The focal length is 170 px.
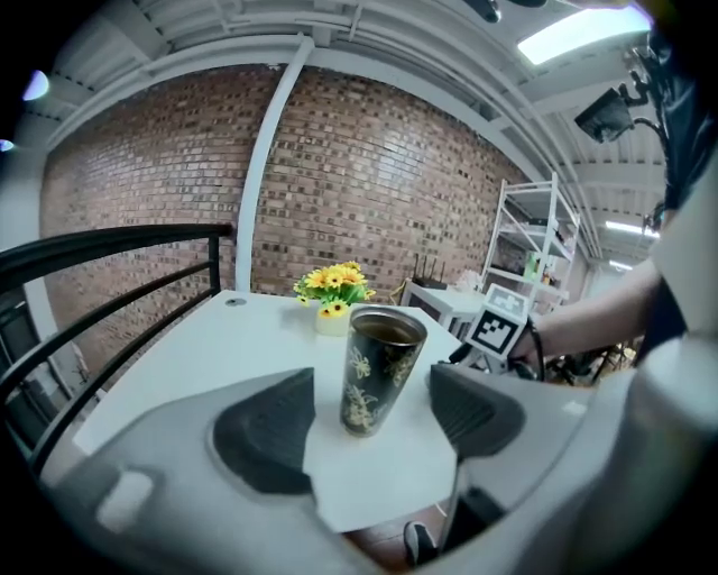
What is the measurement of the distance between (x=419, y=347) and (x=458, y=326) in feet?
5.83

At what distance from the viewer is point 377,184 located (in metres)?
1.10

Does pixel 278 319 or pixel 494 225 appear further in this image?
pixel 494 225

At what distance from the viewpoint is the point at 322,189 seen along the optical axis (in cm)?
102.9

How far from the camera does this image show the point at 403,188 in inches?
45.07

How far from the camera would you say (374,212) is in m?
1.16

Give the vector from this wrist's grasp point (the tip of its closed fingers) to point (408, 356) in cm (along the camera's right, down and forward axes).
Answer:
(3.4, 1.2, 3.6)

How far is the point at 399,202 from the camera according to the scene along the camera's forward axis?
1.17 m

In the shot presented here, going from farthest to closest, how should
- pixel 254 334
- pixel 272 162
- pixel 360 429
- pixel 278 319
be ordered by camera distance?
pixel 272 162
pixel 278 319
pixel 254 334
pixel 360 429

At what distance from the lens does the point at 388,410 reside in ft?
0.60

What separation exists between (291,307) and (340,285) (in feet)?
0.71

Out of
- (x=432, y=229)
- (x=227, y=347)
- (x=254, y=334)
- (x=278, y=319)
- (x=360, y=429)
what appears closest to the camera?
(x=360, y=429)

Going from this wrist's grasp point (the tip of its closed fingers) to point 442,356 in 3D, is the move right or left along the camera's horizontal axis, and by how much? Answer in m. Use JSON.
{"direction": "right", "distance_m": 0.208}

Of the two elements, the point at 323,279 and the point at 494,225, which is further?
the point at 494,225

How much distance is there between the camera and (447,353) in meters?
0.43

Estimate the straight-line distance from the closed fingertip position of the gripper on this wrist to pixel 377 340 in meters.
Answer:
0.03

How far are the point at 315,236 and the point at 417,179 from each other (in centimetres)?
89.1

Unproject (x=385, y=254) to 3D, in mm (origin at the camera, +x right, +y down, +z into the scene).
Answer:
(170, -236, 1269)

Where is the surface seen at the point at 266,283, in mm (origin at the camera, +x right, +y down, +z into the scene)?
(-700, -12, 1124)

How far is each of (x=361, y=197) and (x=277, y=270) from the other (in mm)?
785

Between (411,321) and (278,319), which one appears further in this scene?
(278,319)

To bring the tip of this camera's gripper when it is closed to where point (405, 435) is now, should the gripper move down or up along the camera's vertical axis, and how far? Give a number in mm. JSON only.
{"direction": "down", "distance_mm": 174}

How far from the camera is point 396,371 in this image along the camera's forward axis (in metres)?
0.15

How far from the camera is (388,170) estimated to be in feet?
3.55

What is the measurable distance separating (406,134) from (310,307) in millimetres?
1411

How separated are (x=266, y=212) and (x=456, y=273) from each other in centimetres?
164.9

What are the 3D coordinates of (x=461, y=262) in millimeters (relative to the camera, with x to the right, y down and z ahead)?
(933, -219, 1463)
